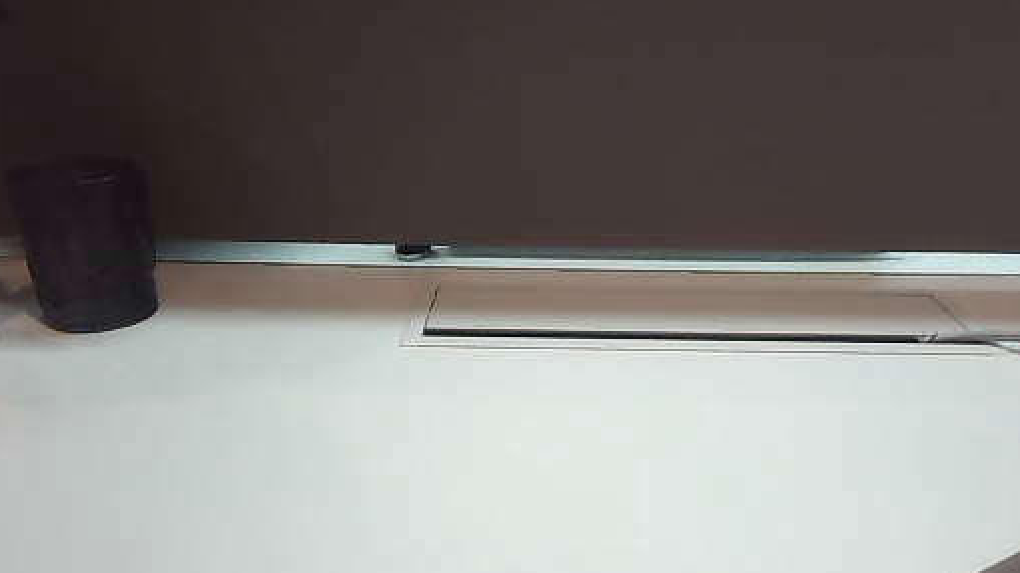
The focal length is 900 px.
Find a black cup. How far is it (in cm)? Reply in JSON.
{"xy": [89, 247], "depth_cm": 59.2}
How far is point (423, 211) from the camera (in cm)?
70.9
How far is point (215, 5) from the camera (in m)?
0.627
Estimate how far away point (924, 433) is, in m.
0.491
